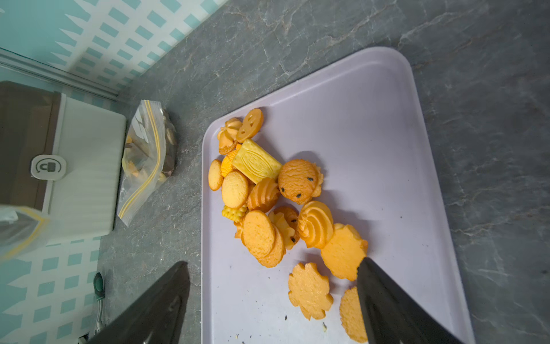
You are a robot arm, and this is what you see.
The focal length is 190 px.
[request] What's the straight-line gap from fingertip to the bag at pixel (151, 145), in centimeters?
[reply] 28.7 cm
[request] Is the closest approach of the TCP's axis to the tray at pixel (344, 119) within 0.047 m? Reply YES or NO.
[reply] NO
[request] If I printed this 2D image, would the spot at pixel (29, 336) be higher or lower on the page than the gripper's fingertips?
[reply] lower
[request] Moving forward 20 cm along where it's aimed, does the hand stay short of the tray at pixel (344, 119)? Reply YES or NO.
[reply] NO
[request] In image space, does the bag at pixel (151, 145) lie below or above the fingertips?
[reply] above
